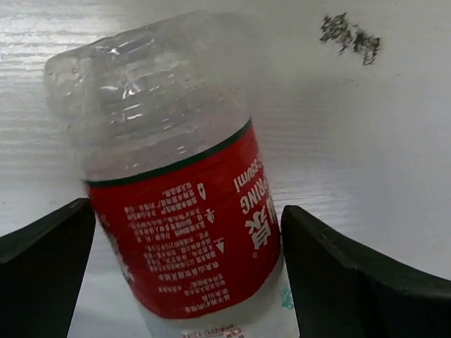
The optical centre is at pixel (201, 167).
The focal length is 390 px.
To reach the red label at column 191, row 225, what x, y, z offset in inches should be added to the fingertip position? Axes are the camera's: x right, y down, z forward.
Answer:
(0.1, 0.0, -1.3)
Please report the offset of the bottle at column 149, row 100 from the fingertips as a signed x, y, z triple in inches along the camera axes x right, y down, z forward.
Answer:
(-0.4, -1.5, -1.0)
